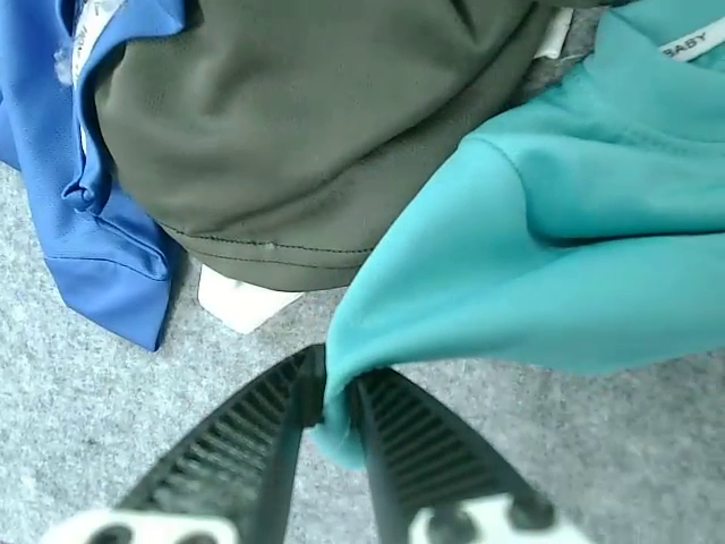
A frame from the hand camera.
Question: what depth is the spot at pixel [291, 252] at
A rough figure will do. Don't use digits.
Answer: eighteen centimetres

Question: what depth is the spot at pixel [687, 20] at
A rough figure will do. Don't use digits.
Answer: fourteen centimetres

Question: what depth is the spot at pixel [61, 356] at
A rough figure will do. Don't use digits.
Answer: twenty-six centimetres

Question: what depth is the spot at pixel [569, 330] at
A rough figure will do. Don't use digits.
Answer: thirteen centimetres

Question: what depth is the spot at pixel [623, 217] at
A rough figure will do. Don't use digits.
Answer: thirteen centimetres

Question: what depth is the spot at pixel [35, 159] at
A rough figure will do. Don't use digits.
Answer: twenty-two centimetres

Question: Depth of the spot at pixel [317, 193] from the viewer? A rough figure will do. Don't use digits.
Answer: seventeen centimetres

